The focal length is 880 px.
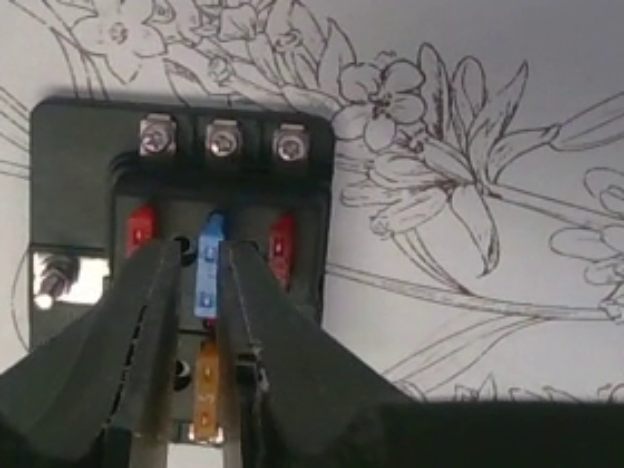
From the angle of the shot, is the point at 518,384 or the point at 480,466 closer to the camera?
the point at 480,466

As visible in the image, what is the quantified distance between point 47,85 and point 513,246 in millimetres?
116

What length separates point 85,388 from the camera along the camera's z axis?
83mm

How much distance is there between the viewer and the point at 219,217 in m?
0.188

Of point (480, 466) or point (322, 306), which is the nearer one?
point (480, 466)

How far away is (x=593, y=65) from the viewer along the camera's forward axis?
20.0 centimetres

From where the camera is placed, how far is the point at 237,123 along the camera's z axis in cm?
19.7

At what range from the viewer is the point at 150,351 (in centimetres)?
10.0

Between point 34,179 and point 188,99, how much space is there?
41 millimetres

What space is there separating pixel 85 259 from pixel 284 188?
52 mm

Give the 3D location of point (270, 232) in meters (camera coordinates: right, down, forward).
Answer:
(-0.009, 0.000, 0.192)

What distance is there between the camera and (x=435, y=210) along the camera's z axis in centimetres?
21.0

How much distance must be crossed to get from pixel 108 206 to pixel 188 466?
0.074m

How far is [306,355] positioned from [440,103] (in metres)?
0.118

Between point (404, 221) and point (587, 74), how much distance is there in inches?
2.07

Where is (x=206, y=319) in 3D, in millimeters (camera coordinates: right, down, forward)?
(-23, 18, 189)

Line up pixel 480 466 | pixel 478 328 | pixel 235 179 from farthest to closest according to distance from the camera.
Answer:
pixel 478 328 → pixel 235 179 → pixel 480 466

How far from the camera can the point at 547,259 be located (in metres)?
0.215

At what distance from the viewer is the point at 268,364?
0.303 ft

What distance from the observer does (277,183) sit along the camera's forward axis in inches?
7.68

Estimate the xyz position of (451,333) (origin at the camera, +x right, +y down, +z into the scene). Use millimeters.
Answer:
(33, 24, 221)

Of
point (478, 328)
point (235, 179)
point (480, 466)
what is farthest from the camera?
point (478, 328)
